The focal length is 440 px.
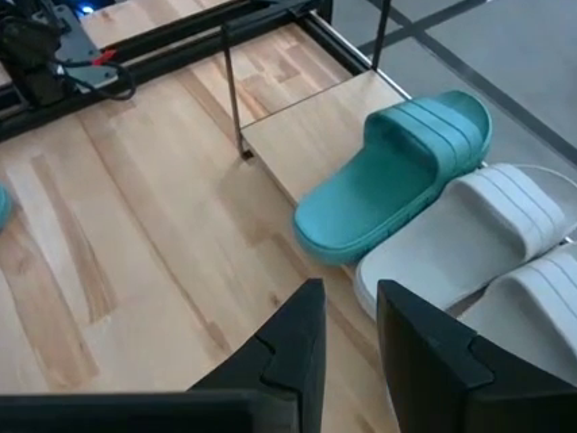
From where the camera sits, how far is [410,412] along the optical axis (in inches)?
3.12

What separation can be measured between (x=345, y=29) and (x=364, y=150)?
1912 millimetres

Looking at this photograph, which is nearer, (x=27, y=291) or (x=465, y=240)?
(x=465, y=240)

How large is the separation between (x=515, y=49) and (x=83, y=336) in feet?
7.426

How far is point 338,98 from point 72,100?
34.0 cm

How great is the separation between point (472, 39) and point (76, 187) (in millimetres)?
2105

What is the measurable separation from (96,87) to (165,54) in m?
0.107

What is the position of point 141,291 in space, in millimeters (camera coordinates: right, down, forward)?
(-149, 77, 461)

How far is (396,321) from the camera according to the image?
8.4 cm

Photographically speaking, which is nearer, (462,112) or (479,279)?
(479,279)

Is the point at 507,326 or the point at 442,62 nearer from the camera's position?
the point at 507,326

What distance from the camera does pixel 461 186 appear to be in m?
0.401

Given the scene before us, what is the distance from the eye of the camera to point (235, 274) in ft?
1.543

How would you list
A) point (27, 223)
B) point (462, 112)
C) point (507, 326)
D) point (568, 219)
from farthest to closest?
point (27, 223)
point (462, 112)
point (568, 219)
point (507, 326)

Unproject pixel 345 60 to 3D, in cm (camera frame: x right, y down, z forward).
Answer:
(8.3, -22.5, 63.4)

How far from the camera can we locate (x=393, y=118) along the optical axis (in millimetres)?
435

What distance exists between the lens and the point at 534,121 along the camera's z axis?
1804 mm

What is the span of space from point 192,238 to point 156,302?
79mm

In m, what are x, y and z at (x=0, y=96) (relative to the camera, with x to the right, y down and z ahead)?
(-0.363, -0.151, 0.584)

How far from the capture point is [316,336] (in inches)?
3.10

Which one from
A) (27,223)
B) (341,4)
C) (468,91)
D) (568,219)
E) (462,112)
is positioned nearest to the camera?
(568,219)

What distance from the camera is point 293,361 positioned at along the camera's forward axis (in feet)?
0.218

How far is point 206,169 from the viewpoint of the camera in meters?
0.544
